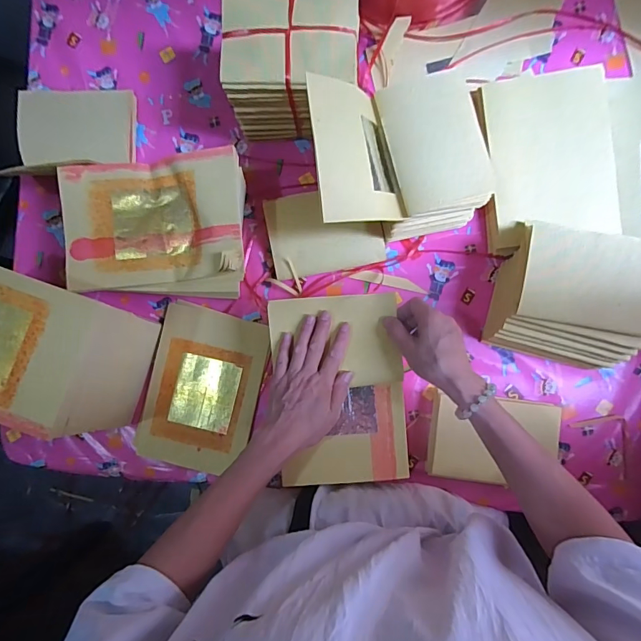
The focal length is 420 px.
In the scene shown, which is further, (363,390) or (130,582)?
(363,390)

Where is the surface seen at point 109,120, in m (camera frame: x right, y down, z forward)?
(-0.311, -0.293, 0.634)

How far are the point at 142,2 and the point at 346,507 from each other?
75.7 cm

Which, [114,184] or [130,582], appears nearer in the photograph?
[130,582]

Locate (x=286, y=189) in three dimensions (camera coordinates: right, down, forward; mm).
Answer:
(-51, -193, 635)

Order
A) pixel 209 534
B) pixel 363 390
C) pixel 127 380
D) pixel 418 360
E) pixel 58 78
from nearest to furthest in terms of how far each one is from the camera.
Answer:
pixel 209 534, pixel 418 360, pixel 363 390, pixel 127 380, pixel 58 78

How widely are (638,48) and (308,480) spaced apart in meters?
0.752

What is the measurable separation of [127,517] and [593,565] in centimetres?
134.3

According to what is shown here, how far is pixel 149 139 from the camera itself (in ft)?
2.088

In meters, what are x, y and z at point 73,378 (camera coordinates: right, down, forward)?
(-0.270, 0.065, 0.454)

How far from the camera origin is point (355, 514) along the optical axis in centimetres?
44.5

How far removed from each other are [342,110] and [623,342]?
0.430 metres

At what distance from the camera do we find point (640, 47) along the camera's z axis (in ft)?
2.018

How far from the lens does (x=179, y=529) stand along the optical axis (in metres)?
0.388

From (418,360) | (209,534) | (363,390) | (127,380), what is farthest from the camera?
(127,380)

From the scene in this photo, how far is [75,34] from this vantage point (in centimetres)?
64.0

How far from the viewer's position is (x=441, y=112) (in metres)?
0.529

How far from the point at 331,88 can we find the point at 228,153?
0.144 m

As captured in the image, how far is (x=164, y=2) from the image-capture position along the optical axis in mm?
642

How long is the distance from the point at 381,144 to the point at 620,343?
381 millimetres

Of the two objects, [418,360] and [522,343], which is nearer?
[418,360]

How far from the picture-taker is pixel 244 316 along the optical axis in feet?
2.030

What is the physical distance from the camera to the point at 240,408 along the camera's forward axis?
2.006ft
